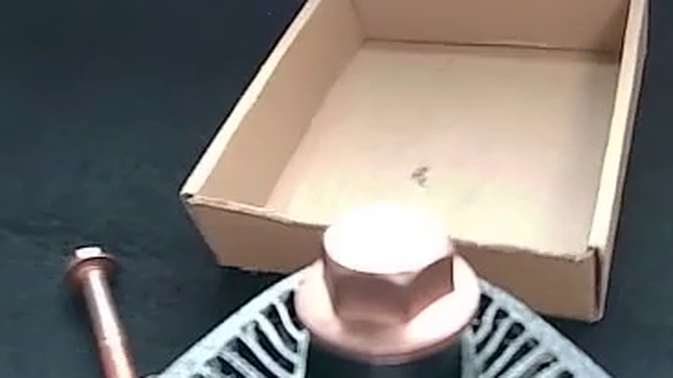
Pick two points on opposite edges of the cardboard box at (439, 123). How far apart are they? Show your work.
Physical span ≈ 15.9 cm
Opposite edges: (245, 94), (625, 152)
Span in the image = √((625 − 245)² + (152 − 94)²) = 384 px
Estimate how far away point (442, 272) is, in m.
0.108
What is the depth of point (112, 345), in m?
0.309
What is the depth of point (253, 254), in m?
0.329
